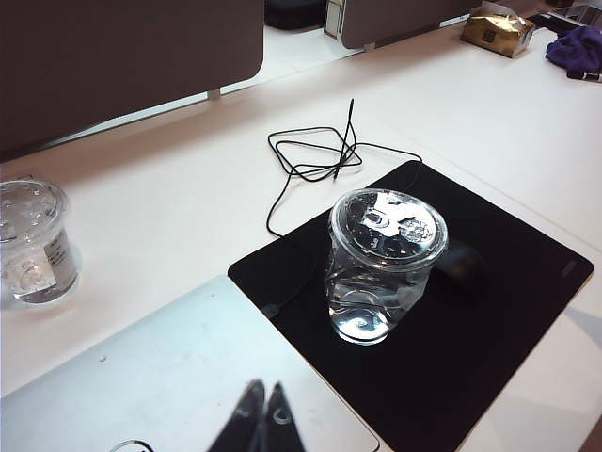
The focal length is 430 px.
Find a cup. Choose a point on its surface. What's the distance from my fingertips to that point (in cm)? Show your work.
Where the fingertips would meet: at (267, 398), depth ≈ 9.5 cm
Cup: at (388, 234), depth ≈ 34.5 cm
Forward = object depth − fingertip depth = 34.5 − 9.5 = 25.0 cm
Right of the fingertips ≈ 7.3 cm
Down from the fingertips ≈ -3.2 cm
Total distance = √(forward² + right² + down²) = √(25.0² + 7.3² + (-3.2)²) = 26.2 cm
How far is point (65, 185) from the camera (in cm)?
57.1
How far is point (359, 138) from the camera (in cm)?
70.7
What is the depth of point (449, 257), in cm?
48.6
